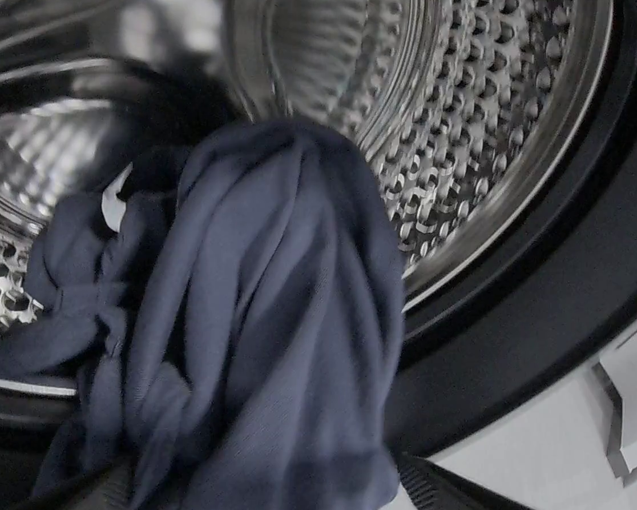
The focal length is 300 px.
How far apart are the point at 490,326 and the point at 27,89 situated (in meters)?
0.34

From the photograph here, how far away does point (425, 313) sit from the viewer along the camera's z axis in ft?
0.53

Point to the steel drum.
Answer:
(449, 48)

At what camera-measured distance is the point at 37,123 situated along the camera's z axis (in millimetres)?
171

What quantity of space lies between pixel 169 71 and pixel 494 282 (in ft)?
0.87

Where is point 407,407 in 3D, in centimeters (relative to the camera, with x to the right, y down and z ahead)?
(4.8, 7.6, 13.9)

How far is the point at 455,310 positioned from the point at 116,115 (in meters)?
0.29

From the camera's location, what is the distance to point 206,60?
0.20 meters

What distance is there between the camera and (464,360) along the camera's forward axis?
0.14 meters

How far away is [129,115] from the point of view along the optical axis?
0.701ft

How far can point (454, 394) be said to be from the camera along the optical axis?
5.29 inches

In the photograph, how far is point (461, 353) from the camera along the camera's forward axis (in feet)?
0.47

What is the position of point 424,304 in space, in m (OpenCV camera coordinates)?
(0.061, 0.026, 0.165)

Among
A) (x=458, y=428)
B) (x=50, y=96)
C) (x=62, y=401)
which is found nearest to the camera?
(x=62, y=401)

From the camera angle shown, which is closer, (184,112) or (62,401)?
(62,401)

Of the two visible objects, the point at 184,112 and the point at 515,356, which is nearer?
the point at 515,356

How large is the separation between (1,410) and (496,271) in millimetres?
236

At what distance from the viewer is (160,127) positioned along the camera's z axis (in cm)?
23.0
